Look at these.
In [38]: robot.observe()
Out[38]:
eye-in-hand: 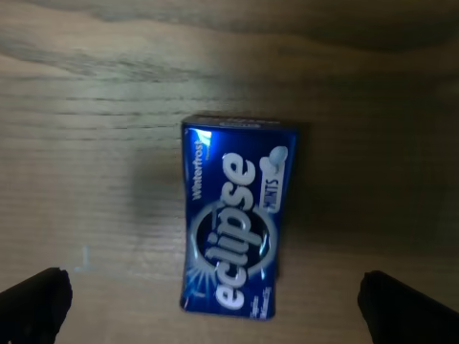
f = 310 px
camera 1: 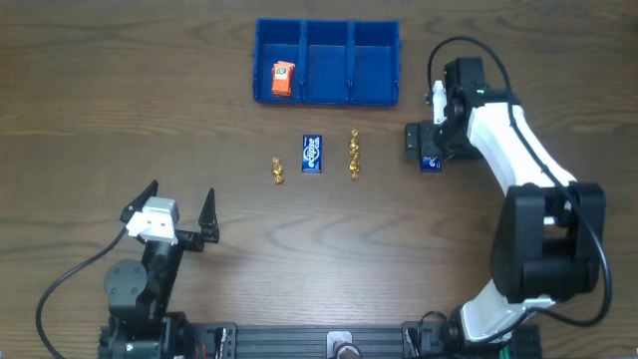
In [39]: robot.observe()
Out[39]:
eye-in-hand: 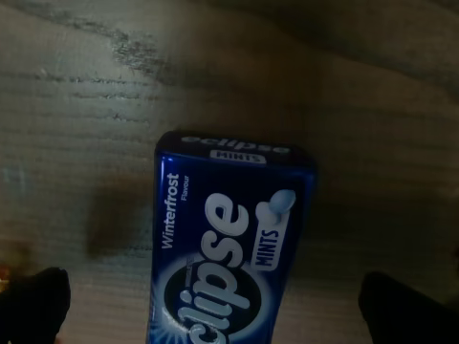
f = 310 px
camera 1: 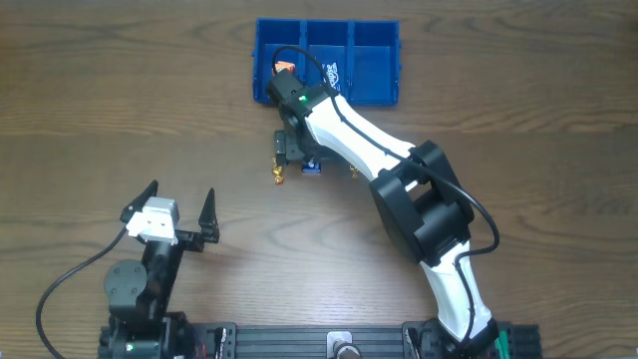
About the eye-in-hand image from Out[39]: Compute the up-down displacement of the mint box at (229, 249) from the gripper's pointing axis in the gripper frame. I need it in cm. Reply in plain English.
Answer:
Nudge it 2.0 cm up.
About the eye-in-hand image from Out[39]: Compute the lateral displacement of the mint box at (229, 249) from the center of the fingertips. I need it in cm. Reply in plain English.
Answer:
Around 0.3 cm to the right.
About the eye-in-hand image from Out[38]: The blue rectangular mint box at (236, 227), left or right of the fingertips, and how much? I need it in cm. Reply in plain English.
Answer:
Close to 0.6 cm to the right.
